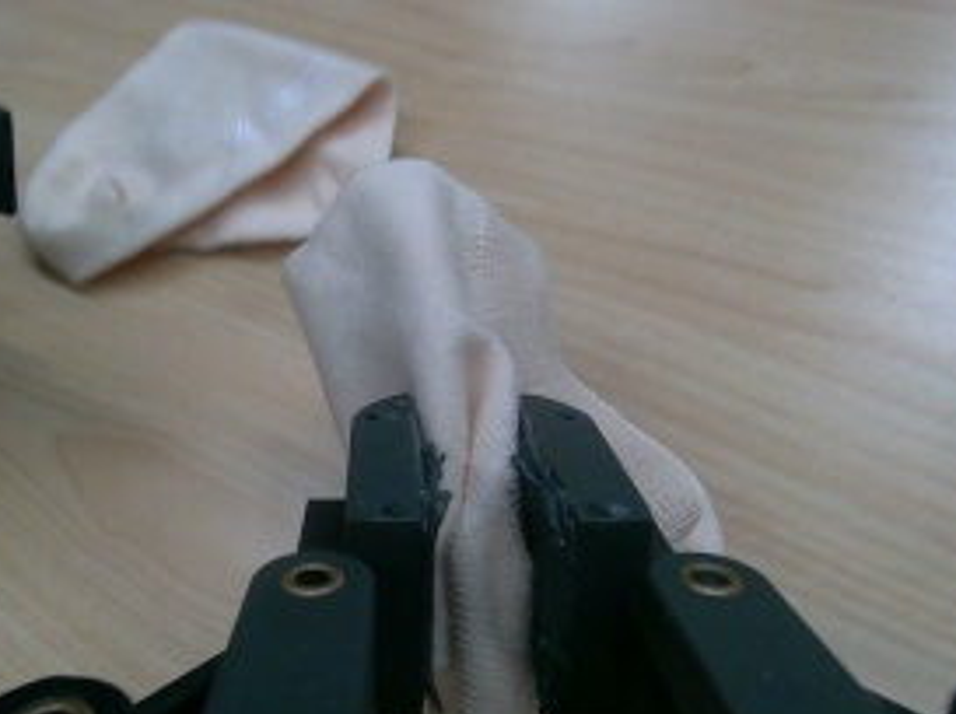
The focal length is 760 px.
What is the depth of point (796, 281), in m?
0.19
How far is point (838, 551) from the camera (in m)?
0.15
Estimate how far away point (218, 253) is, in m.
0.23
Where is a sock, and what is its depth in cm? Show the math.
Location: (201, 162)
Opposite edges: (77, 281), (324, 52)
Size in the image = sqrt((324 - 77)**2 + (281 - 52)**2) = 337 px
Actual size ~ 10.2 cm
Distance = focal length * actual size / size in the image = 760 * 10.2 / 337 = 23.0 cm
